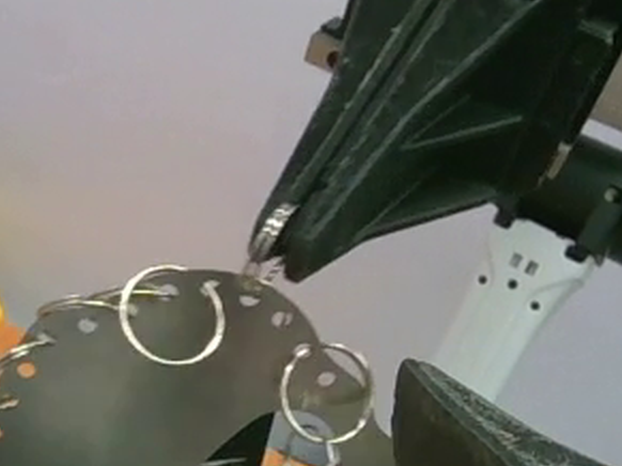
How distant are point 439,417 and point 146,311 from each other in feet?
0.284

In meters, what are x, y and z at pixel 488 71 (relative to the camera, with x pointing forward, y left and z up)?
(0.237, -0.042, 0.039)

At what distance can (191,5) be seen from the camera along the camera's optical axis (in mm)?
877

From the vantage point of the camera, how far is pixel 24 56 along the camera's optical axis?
922 millimetres

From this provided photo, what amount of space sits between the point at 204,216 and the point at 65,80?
19.9 cm

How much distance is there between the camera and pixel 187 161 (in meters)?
0.914

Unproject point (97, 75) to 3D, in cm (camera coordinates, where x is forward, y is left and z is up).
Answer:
(91.1, 21.5, 15.7)

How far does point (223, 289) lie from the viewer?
0.665 ft

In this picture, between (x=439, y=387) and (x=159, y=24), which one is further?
(x=159, y=24)

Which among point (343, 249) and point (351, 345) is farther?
point (351, 345)

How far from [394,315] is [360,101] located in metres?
0.711

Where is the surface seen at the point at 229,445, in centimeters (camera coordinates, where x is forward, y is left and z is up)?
(20.8, 1.9, -4.8)

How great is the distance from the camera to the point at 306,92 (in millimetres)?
877

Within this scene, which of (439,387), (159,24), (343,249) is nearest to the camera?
(439,387)

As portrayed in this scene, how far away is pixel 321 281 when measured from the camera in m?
0.916

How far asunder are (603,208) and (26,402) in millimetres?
442

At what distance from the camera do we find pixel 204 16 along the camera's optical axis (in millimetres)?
877

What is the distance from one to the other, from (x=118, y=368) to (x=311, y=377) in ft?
0.146

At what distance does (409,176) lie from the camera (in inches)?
9.11

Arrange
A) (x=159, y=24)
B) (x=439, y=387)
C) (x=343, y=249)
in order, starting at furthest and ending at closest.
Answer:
(x=159, y=24) → (x=343, y=249) → (x=439, y=387)

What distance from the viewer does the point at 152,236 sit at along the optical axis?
0.939m

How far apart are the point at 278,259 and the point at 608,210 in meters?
0.392
